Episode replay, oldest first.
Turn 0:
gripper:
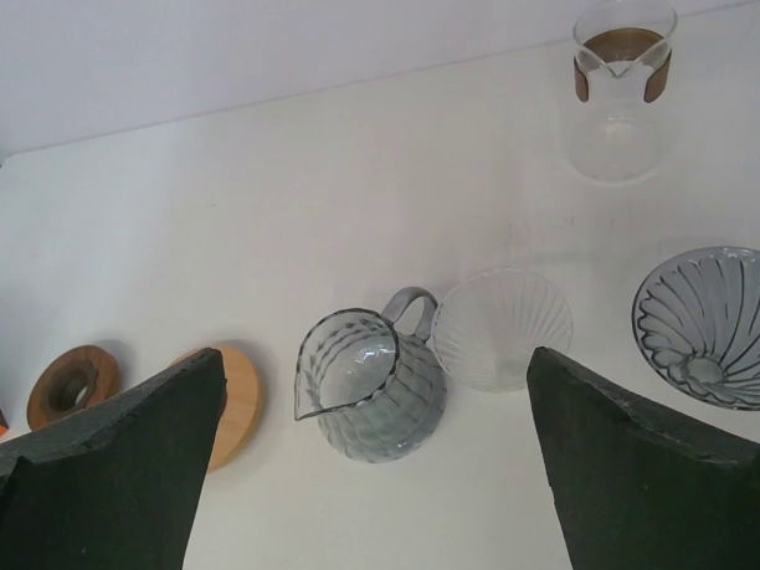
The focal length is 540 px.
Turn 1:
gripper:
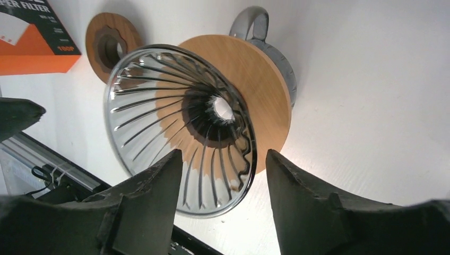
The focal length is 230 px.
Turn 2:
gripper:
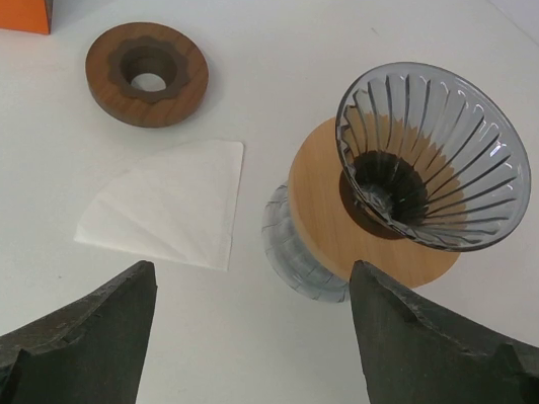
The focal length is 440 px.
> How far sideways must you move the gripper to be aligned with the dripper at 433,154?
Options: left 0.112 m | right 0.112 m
right 0.112 m
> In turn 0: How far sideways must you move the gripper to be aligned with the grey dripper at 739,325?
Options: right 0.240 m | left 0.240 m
right 0.240 m
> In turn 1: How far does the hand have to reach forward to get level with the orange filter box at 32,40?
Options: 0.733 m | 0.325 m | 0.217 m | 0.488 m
0.217 m
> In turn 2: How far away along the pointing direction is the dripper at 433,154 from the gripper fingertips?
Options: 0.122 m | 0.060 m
0.122 m
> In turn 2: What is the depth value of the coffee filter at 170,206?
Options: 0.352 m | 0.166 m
0.352 m
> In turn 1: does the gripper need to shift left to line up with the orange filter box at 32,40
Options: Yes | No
Yes
